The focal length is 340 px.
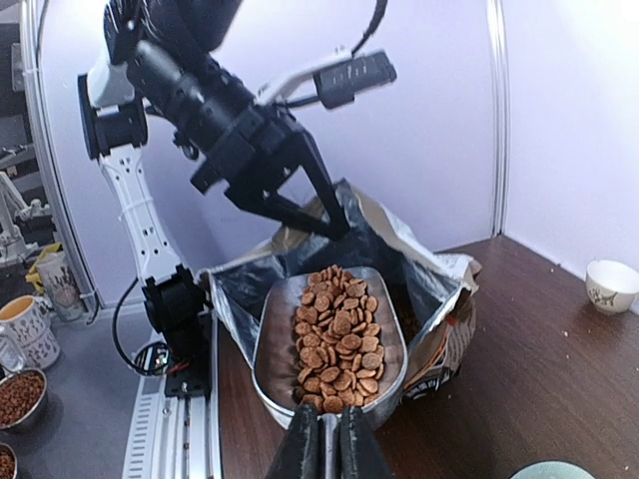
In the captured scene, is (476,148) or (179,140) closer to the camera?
(179,140)

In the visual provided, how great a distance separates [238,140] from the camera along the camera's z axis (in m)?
0.18

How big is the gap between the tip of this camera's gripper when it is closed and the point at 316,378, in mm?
32

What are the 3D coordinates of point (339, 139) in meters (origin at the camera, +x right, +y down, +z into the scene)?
(0.031, -0.198, 0.665)

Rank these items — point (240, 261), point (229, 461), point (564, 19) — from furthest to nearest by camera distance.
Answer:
point (564, 19) → point (229, 461) → point (240, 261)

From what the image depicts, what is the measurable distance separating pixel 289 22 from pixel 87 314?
0.74 m

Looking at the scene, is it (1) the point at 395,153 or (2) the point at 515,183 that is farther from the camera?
(2) the point at 515,183

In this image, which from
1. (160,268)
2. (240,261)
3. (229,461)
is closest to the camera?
(240,261)

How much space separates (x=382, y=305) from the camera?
147 millimetres

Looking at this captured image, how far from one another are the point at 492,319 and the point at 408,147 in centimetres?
40.3

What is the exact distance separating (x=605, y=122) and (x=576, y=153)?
0.10 m

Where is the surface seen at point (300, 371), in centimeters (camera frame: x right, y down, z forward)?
(-1.0, 5.4, 13.0)

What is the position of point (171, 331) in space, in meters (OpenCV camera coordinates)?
(-0.224, 0.138, 0.447)

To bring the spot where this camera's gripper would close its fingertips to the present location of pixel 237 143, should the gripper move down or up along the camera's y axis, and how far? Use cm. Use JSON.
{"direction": "up", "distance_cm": 10.9}

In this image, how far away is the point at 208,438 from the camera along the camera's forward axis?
349mm

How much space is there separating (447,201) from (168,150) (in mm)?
632

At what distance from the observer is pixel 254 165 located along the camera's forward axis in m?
0.21

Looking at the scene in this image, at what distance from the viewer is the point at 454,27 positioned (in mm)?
633

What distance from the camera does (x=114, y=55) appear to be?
205 millimetres

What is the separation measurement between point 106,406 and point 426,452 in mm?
440

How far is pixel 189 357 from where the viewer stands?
471 millimetres

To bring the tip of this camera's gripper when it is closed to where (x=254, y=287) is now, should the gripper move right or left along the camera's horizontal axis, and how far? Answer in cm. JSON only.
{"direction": "left", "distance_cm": 5.4}

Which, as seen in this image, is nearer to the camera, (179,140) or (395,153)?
(179,140)

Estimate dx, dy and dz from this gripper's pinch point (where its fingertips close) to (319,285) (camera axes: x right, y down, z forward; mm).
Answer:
(-4, -31, 73)

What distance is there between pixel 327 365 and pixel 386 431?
0.29m

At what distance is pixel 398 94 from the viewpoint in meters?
0.66

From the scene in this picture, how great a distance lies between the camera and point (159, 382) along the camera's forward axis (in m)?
0.44
